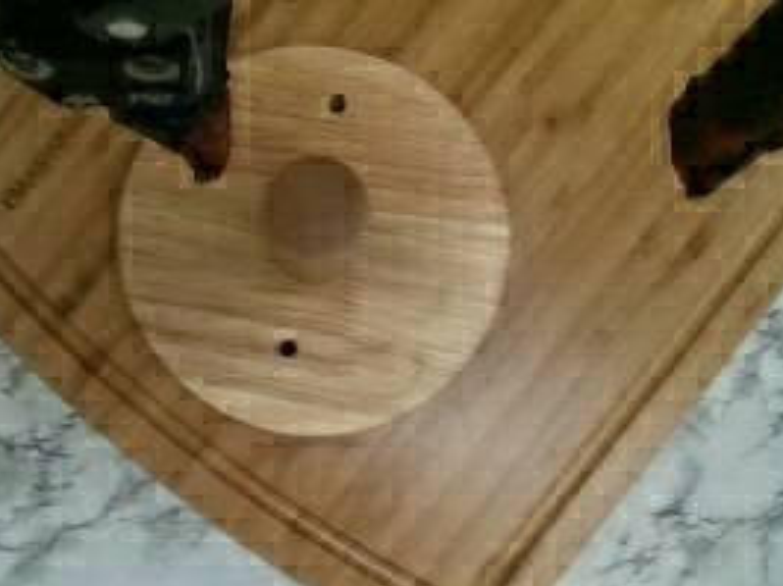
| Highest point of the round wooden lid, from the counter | 11.2 cm |
